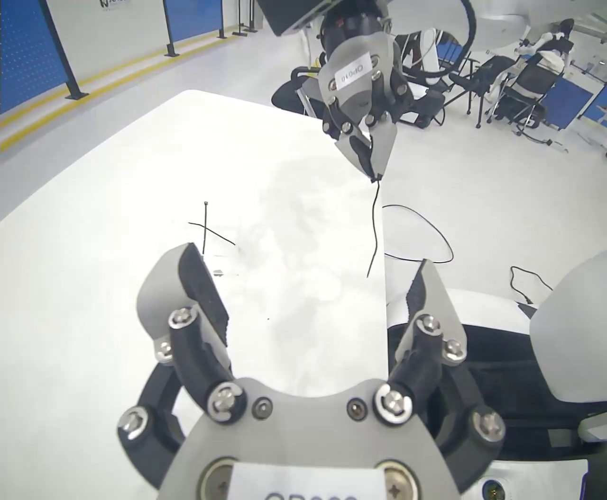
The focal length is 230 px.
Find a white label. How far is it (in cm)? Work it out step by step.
Position in the image: (361, 66)
Opposite edges: (336, 81), (371, 60)
Size in the image = sqrt((371 - 336)**2 + (81 - 60)**2) = 41 px
Actual size ~ 3.4 cm
Depth = focal length * actual size / size in the image = 230 * 3.4 / 41 = 19.1 cm
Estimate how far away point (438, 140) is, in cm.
216.0
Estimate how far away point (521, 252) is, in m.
1.417
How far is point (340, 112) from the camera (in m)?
0.210
